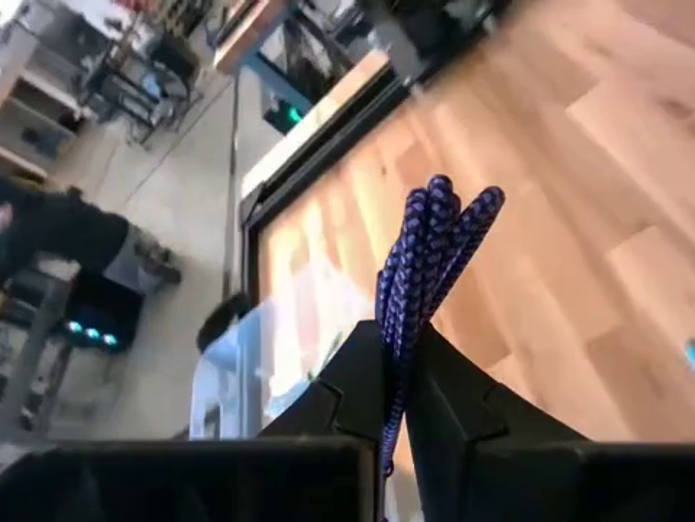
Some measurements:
What's the depth of point (391, 122) in this frame? Answer in a sentence.
Point (391, 122) has a depth from the camera of 59.0 cm.
If I'm looking through this camera, how far away is point (155, 332)? Answer in a sentence.
Point (155, 332) is at a depth of 328.0 cm.
Distance of point (319, 489) from the lens? Answer in a sentence.
Point (319, 489) appears at a camera distance of 3.5 cm.
I want to know how far point (183, 287) is from the camera. Answer in a sentence.
Point (183, 287) lies at roughly 327.7 cm from the camera.
